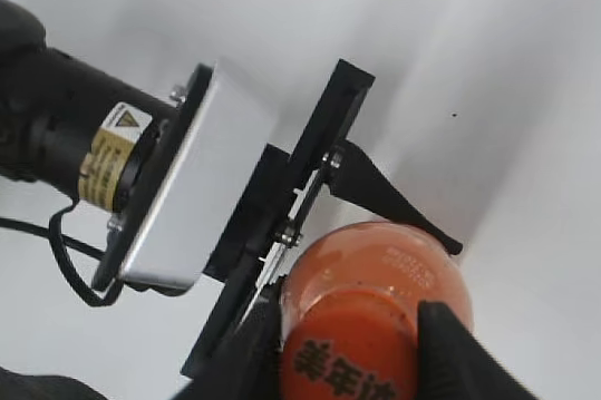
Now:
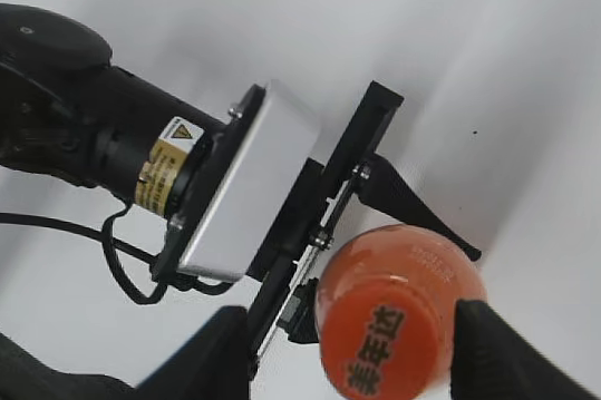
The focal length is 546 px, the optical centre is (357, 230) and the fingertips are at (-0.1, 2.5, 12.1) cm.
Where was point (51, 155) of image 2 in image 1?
out of view
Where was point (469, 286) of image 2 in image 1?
[452, 291]
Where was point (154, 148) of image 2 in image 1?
[96, 138]
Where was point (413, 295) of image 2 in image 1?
[386, 307]
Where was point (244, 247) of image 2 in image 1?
[196, 251]
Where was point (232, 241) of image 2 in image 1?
[181, 242]
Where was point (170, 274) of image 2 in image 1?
[110, 283]
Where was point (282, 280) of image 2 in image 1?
[247, 279]
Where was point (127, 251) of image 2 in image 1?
[80, 249]
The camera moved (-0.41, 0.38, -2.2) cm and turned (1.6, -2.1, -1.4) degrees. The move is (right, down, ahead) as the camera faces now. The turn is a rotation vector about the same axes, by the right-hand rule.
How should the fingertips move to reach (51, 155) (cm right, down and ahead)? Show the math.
Same point in image 1: out of view, so can't triangulate
Estimated depth: about 25.5 cm
Right of the camera: about -14.1 cm
Down from the camera: about -3.5 cm
Offset = (right, down, depth) - fingertips = (-14.1, -3.5, 25.5) - (-0.1, 2.5, 12.1) = (-14.0, -6.0, 13.4) cm
Between the fingers? no
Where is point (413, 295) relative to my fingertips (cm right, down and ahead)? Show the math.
Same point in image 1: (386, 307)
Lens distortion: small
With the camera's turn undone = (386, 307) rotated by (-1.6, 2.1, 1.4) degrees = (404, 324)
Parallax in y = 324 - 295 = 29 px
Pixels from centre = 324 - 230 = 94 px
Depth = (focal length * move down - pixels from centre * move ahead) / parallax = (546 * 0.38 - 94 * (-2.2)) / 29 = (207.48 - (-206.8)) / 29 = 414.28 / 29 = 14.3 cm
Right of the camera = (x - centre x) * depth / focal length = (413 - 357) * 14.3 / 546 = 1.5 cm
Down from the camera = (y - centre y) * depth / focal length = (295 - 230) * 14.3 / 546 = 1.7 cm
Offset = (right, down, depth) - fingertips = (1.5, 1.7, 14.3) - (-0.1, 2.5, 12.1) = (1.6, -0.8, 2.2) cm
Between the fingers? no
